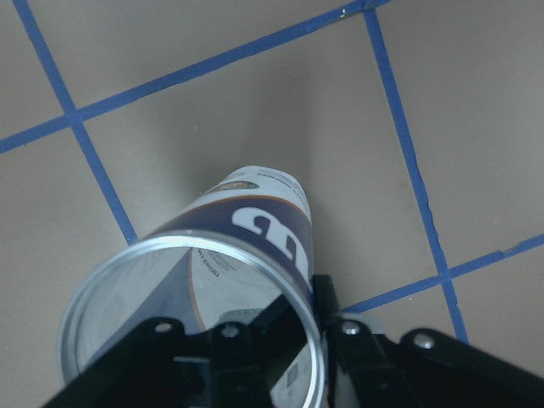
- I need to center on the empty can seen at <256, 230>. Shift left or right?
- Left, that's it.
